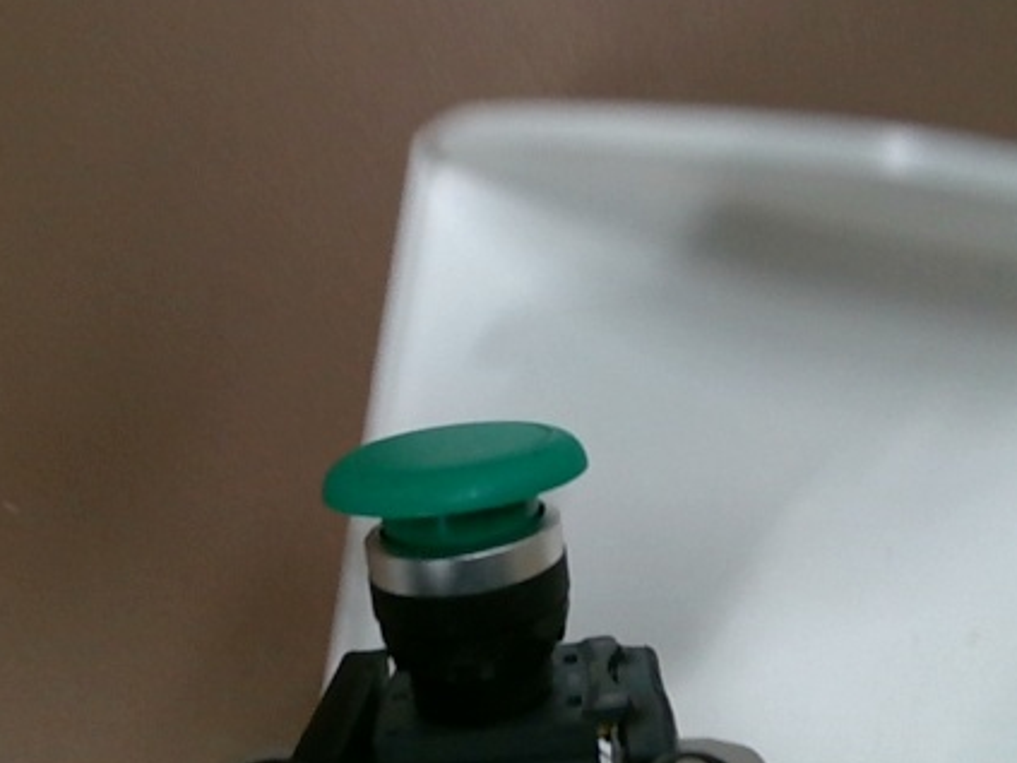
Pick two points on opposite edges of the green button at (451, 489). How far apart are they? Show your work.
True span ≈ 3.4 cm
Opposite edges: (352, 514), (585, 456)
Span in the image = sqrt((585 - 352)^2 + (514 - 456)^2) = 240 px
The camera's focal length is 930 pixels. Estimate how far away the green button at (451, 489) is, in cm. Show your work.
Depth = focal length * true span / span in the image = 930 * 3.4 / 240 = 13.2 cm
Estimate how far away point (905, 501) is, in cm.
26.1
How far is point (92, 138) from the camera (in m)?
0.26
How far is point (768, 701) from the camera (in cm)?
26.1
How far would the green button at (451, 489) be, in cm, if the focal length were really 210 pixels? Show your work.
Depth = focal length * true span / span in the image = 210 * 3.4 / 240 = 3.0 cm
